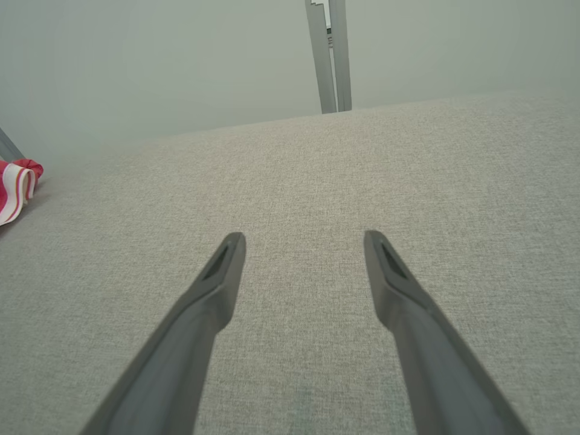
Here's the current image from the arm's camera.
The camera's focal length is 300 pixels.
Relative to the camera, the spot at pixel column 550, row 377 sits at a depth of 14.4 cm.
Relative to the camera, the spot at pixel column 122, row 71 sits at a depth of 72.8 cm.
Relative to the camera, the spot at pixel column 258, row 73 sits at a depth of 69.8 cm.
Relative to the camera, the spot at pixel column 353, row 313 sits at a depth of 18.8 cm.
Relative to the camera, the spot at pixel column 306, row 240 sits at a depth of 23.8 cm.
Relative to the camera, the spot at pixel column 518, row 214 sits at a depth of 21.6 cm.
